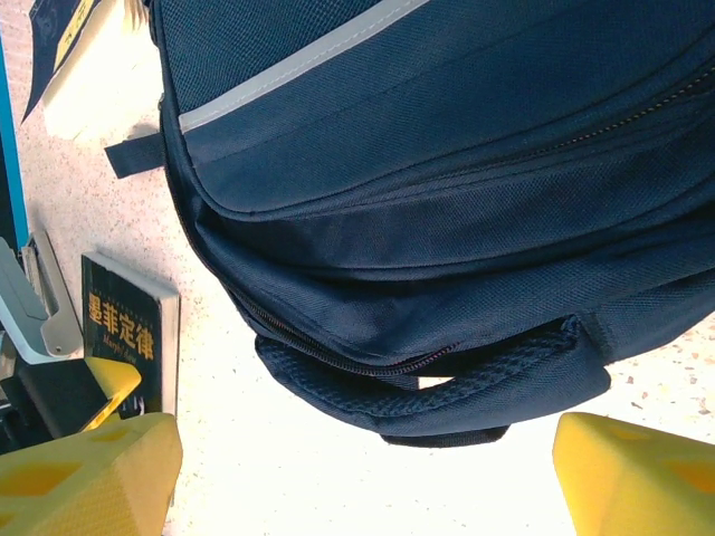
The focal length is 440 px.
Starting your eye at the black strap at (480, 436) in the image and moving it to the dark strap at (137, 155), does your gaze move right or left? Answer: left
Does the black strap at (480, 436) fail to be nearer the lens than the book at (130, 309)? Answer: no
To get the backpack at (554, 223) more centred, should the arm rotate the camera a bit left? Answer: no
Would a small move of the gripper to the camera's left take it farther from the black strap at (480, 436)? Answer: yes
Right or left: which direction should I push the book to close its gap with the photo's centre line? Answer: right
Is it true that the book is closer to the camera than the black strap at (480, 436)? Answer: no
